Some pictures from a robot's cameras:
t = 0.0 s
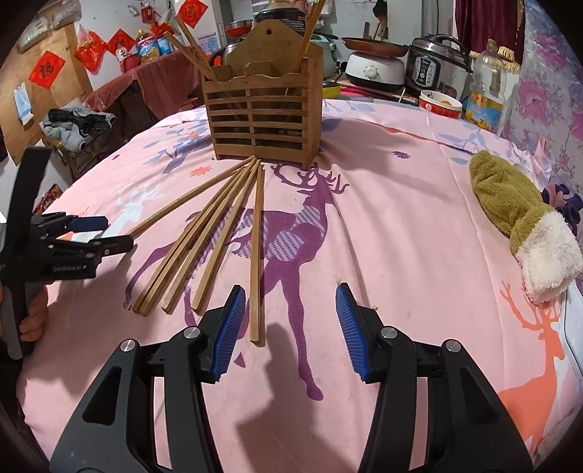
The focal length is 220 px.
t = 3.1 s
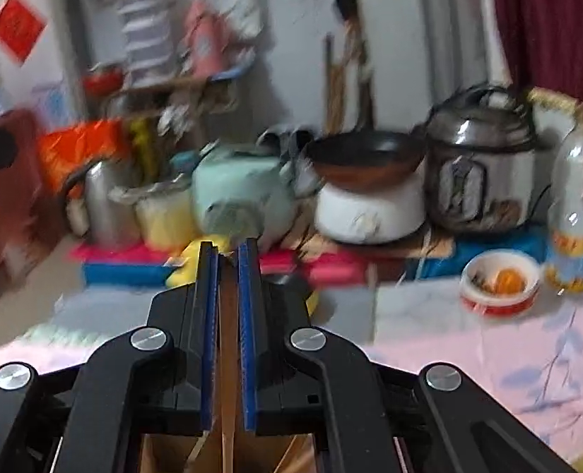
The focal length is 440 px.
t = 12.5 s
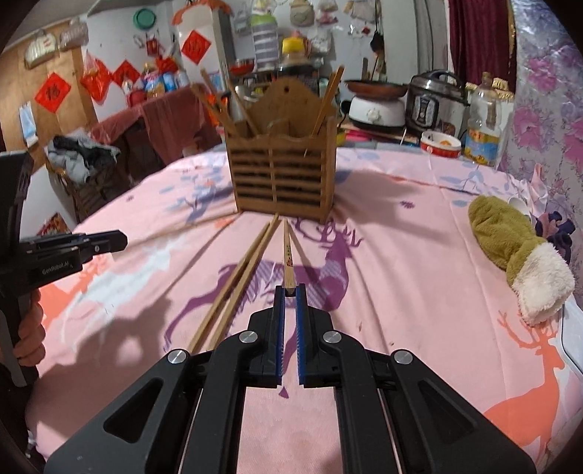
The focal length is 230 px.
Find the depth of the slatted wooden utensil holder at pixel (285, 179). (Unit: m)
0.297 m.
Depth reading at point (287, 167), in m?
0.287 m.
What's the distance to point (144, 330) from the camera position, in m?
0.181 m.
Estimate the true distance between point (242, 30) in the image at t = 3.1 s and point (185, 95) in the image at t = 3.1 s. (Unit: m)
0.460 m.
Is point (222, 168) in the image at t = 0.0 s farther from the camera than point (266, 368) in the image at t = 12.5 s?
Yes.
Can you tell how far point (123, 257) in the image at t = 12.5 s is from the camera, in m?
0.274 m.
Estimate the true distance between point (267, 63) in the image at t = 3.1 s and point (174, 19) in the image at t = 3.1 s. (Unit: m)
0.575 m.
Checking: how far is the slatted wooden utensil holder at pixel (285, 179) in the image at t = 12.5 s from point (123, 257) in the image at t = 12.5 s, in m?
0.268 m.
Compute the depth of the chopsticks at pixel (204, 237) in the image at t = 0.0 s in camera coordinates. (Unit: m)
0.189 m.
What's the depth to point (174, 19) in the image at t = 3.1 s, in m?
2.058 m.
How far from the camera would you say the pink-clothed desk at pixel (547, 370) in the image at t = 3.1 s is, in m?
0.454 m.
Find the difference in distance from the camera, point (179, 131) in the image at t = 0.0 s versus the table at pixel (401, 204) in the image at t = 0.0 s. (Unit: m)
0.219 m.
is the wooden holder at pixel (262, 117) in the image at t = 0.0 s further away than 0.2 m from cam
Yes.
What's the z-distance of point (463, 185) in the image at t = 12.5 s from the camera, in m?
0.368 m.
